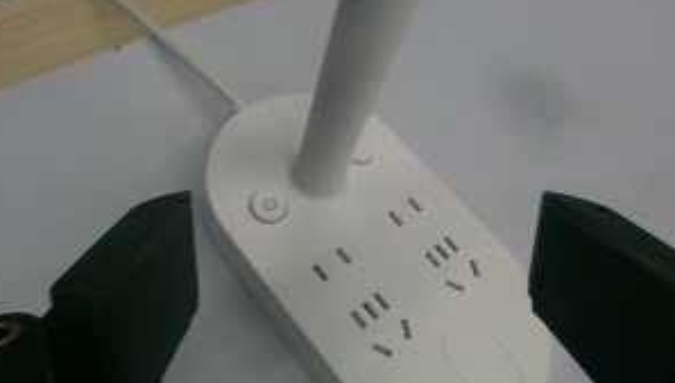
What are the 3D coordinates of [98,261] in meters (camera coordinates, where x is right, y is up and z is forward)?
(-0.036, -0.010, 0.072)

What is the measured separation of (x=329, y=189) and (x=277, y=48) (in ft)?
0.417

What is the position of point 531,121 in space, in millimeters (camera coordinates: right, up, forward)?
(122, 45, 315)

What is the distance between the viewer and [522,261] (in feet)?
0.860

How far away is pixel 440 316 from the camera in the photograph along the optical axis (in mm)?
201

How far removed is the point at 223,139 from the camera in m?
0.222

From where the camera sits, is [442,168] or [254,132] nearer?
[254,132]

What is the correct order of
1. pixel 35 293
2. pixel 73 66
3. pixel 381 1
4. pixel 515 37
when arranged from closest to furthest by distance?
pixel 381 1, pixel 35 293, pixel 73 66, pixel 515 37

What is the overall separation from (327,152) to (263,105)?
60 millimetres

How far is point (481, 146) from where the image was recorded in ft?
0.971

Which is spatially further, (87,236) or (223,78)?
(223,78)

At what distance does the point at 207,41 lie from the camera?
291mm

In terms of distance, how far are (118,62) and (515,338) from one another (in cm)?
24.4

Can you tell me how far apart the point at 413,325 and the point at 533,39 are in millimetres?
254

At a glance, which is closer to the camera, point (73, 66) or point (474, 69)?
point (73, 66)

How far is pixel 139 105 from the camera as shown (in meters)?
0.258

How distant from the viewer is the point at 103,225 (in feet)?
0.726

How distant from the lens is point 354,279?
7.92 inches

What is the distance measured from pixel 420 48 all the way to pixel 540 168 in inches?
4.29

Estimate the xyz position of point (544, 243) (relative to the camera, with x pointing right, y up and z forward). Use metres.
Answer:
(0.040, -0.010, 0.097)

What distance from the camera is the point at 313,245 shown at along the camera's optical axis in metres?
0.205

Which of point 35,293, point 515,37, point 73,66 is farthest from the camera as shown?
point 515,37

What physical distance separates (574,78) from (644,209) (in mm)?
102
